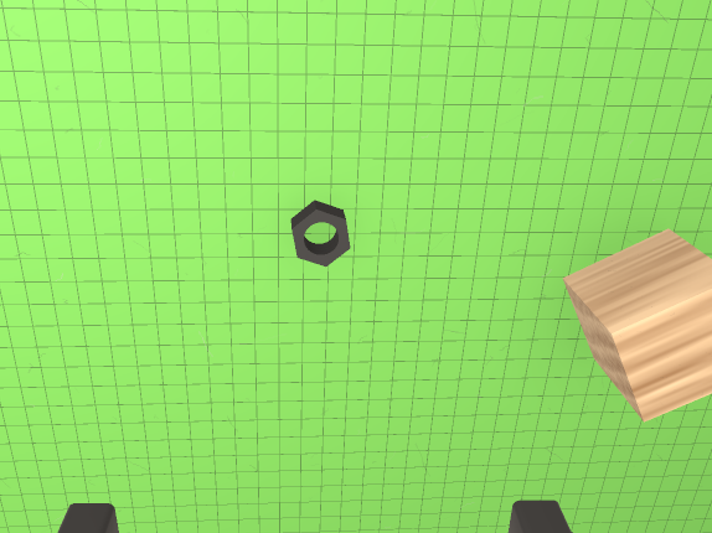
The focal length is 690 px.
the block left-right relation to gripper: Right.
the spot at [690, 330] left or right of hand: Right.
gripper advance needed to reach the nut: 12 centimetres.
the spot at [101, 431] distance from fingertips: 16 centimetres.
Tool tip up/down in camera frame to the nut: Up.
fingertips to the block along approach axis: 9 centimetres.
